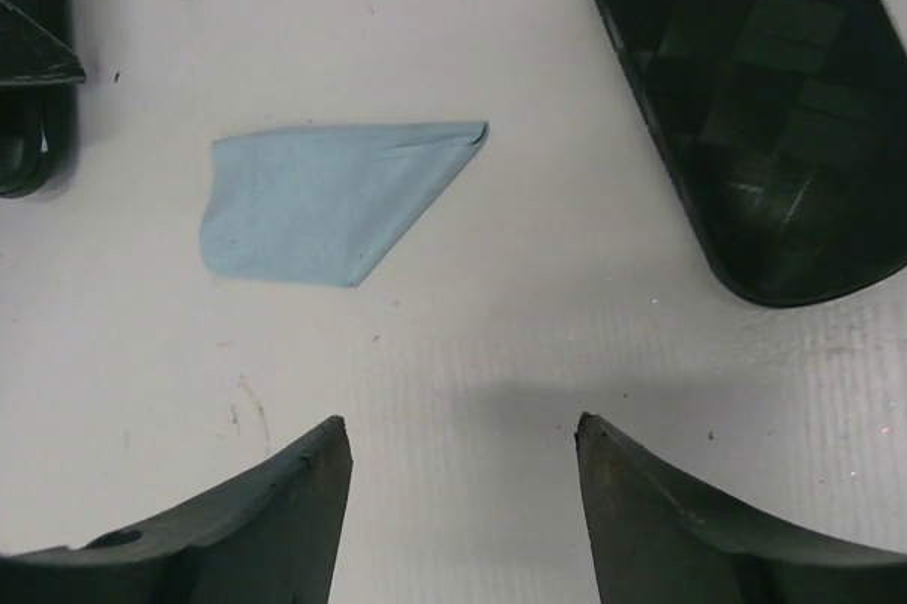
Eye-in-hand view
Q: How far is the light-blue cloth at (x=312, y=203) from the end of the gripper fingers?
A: About 146mm.
